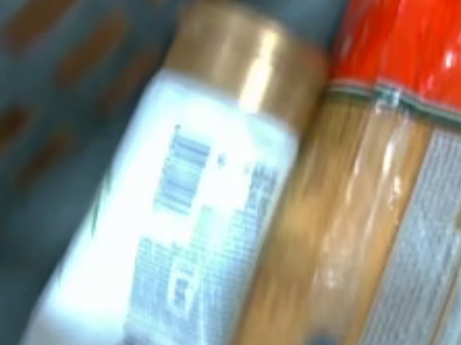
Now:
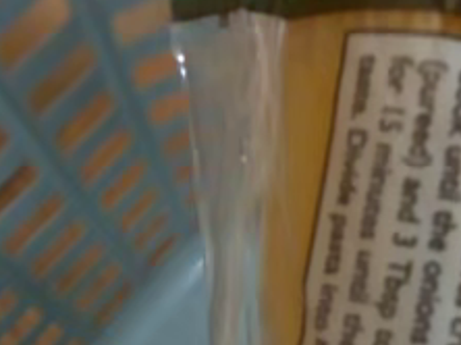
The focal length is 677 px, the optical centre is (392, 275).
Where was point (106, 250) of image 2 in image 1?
out of view
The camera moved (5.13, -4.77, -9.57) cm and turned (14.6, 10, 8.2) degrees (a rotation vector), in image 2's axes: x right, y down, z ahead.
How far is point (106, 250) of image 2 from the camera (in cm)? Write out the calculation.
Match in image 1: out of view, so can't triangulate
Depth ~ 28.6 cm
